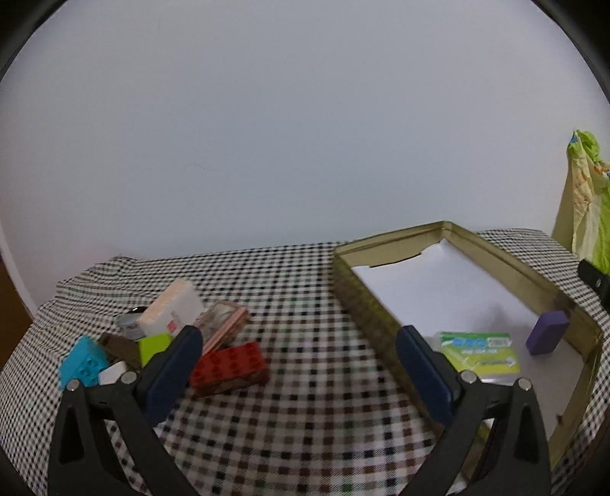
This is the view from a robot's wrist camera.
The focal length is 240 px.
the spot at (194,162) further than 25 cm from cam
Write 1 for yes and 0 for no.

1

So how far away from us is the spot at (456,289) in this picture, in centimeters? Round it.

24

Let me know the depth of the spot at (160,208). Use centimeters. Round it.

39

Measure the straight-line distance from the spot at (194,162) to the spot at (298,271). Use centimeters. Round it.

25

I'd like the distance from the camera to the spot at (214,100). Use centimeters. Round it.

29

